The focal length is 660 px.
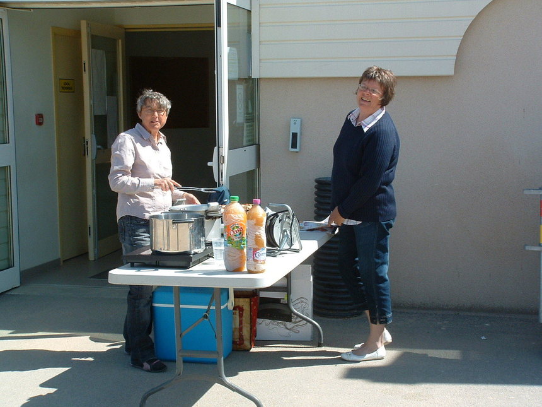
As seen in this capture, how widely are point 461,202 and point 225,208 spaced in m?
2.48

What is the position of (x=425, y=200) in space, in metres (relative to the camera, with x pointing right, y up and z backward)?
(1.20, 0.02, -5.12)

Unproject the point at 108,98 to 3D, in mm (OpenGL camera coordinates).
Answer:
(-1705, 1106, -6953)

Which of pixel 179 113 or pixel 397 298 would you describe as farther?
pixel 179 113

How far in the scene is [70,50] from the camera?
22.2 feet

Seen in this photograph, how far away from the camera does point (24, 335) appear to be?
4723mm

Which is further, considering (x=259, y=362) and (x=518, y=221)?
(x=518, y=221)

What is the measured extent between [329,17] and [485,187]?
1753 millimetres

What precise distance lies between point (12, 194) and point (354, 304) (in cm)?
307

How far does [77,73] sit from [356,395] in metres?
4.75

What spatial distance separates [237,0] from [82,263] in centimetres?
328

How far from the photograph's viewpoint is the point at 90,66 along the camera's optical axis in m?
6.56

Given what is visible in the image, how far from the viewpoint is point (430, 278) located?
5.19 meters

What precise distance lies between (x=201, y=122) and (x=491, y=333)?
18.9 ft

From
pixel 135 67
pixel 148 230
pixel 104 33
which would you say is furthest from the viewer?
pixel 135 67

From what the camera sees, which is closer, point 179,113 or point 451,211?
point 451,211

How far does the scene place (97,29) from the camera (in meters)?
6.67

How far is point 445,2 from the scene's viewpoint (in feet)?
16.0

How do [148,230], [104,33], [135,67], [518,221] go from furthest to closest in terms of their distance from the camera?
1. [135,67]
2. [104,33]
3. [518,221]
4. [148,230]

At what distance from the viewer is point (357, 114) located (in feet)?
13.2

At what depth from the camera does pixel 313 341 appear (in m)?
4.57

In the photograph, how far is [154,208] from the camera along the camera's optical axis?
4023 mm

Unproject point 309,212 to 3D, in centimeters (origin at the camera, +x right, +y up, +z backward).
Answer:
(31, -7, -536)
